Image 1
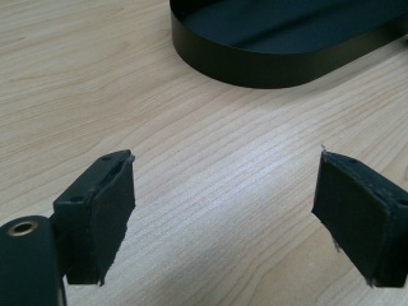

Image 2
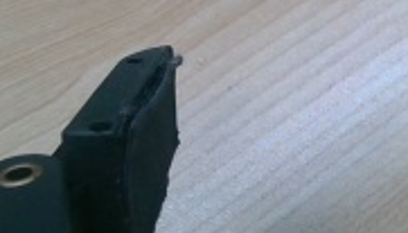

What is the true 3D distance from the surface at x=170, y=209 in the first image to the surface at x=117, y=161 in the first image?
6.7 centimetres.

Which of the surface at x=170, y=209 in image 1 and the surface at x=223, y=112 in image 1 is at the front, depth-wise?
The surface at x=170, y=209 in image 1.

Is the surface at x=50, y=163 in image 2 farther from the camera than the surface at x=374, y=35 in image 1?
No.

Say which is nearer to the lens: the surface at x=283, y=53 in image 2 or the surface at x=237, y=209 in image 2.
The surface at x=237, y=209 in image 2.

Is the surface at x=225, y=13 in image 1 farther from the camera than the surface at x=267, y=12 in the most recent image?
Yes.

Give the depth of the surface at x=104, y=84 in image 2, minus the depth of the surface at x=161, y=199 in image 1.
-6.6 centimetres.

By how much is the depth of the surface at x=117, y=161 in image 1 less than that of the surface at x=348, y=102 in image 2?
6.0 centimetres.

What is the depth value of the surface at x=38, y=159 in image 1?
16.7 centimetres.

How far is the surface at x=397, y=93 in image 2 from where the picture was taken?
14.9 centimetres.

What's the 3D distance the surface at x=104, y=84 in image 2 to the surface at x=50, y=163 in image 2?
2.0 centimetres.

